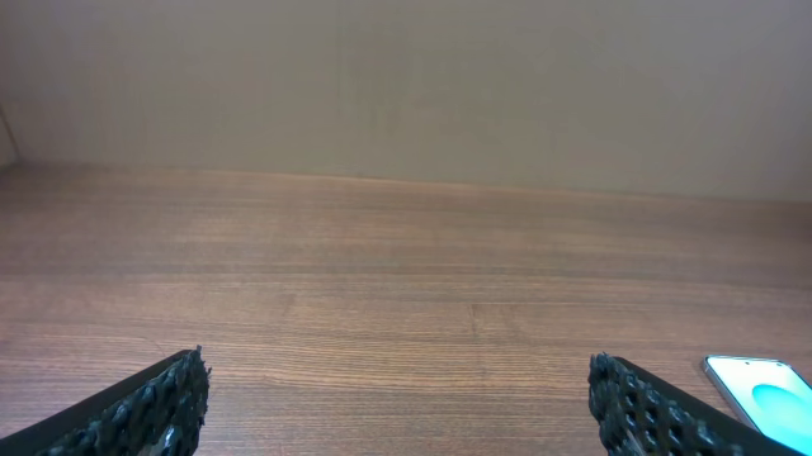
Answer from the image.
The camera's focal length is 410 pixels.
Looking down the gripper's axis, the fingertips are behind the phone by 15.5 cm.
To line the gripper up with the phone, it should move 27.5 cm right and 17.6 cm down.
